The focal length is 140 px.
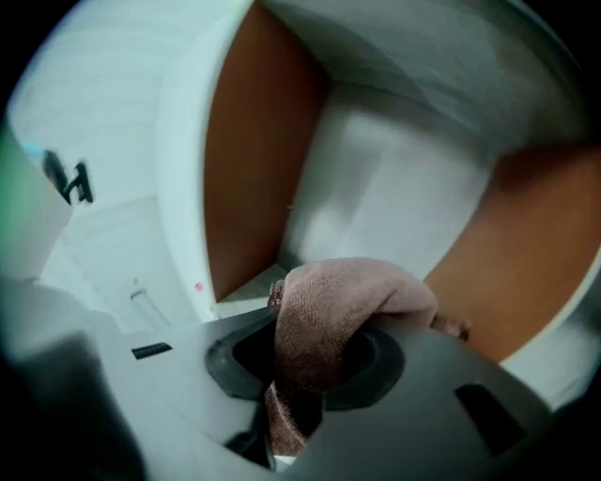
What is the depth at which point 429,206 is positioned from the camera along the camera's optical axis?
12.1cm

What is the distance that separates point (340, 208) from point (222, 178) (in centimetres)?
13.5

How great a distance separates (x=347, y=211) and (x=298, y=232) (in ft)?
0.275

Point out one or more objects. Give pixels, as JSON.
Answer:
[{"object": "cloth", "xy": [343, 305]}]

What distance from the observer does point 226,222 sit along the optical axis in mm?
120

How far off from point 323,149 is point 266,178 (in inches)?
3.28

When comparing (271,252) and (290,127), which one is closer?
(290,127)

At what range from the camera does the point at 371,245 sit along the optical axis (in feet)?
0.557

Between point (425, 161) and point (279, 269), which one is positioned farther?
point (279, 269)

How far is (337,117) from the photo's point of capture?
0.136 metres

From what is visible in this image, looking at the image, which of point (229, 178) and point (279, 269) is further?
point (279, 269)

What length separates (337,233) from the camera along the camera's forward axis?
18.9 cm

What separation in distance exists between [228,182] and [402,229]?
0.182m

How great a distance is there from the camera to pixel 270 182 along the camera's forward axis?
0.469 feet

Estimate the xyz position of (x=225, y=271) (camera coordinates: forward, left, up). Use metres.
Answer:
(0.155, 0.093, -0.041)

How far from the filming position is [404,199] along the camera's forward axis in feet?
0.439

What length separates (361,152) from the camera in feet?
0.458

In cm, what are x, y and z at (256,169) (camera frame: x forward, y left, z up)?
(11.7, 4.2, 6.1)
